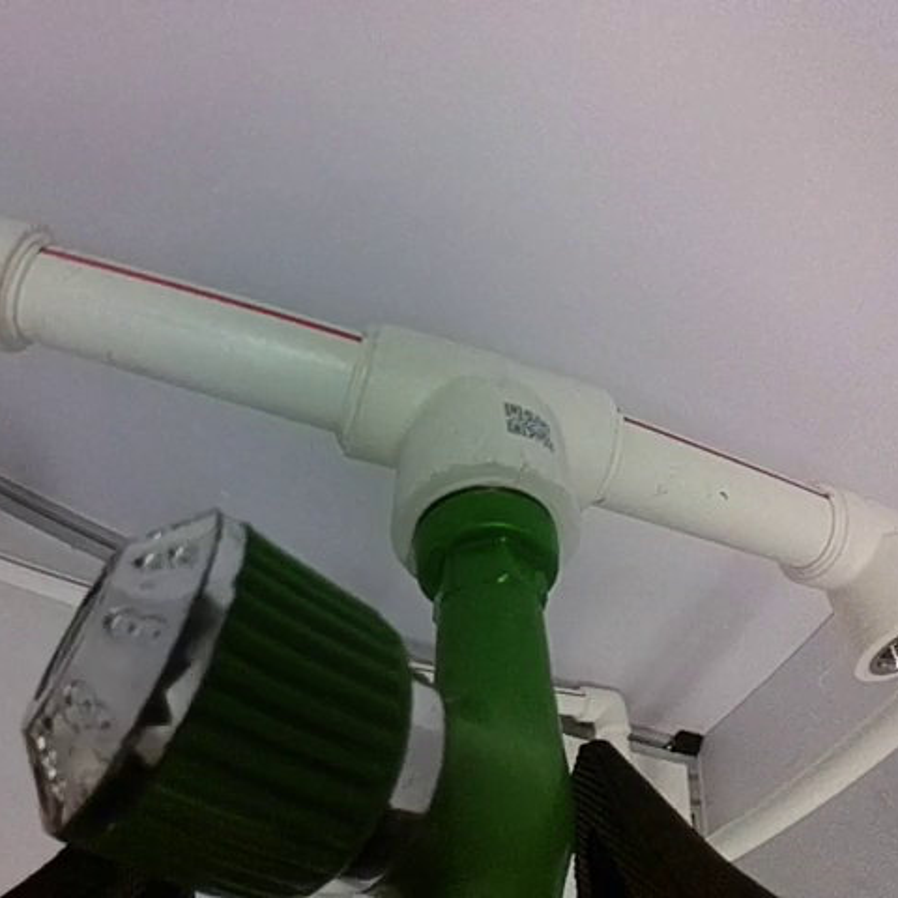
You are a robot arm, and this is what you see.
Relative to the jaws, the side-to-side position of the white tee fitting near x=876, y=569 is 143 mm right.
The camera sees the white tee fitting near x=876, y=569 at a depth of 151 mm.
